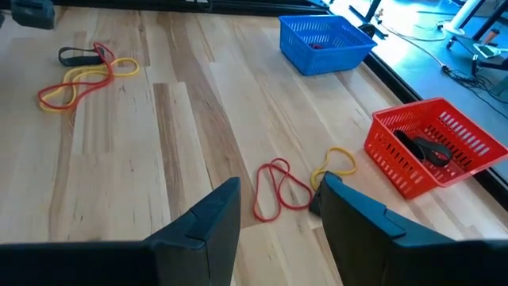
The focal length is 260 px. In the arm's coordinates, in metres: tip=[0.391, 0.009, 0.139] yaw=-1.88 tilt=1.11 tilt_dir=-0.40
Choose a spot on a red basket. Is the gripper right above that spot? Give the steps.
Red basket: at (429, 119)
Where the gripper would land: (239, 281)
Gap right in the image ≈ 0.275 m
Gap up in the image ≈ 0.230 m
Image right, in the arm's axes = (cos(yaw), sin(yaw)) = (cos(-1.88), sin(-1.88)) = (-0.304, -0.953)
Image up, in the arm's axes = (-sin(yaw), cos(yaw)) = (0.953, -0.304)
Move = gap right × image right + gap up × image up = 0.275 × (-0.304, -0.953) + 0.230 × (0.953, -0.304) = (0.136, -0.332) m
New position = tip + move = (0.391, 0.009) + (0.136, -0.332) = (0.527, -0.323) m
Distance to move = √(0.136² + (-0.332)²) = 0.359 m
Lined up (within 0.02 m)? 0.359 ≥ 0.02, so no
